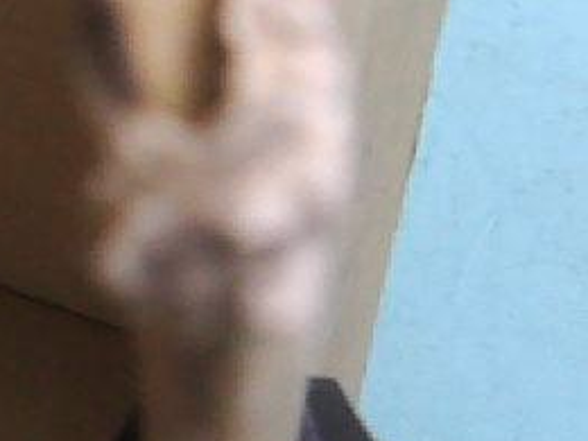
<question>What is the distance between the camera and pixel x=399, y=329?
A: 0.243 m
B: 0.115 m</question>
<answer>A</answer>
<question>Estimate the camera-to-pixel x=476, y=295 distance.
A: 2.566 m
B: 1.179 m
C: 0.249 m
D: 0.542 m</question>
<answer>C</answer>
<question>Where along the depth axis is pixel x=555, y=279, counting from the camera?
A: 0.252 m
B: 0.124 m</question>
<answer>A</answer>
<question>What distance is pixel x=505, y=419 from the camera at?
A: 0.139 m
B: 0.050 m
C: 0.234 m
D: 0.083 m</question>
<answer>C</answer>
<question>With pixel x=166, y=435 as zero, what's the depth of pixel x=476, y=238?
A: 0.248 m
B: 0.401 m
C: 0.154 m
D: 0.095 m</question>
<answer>C</answer>
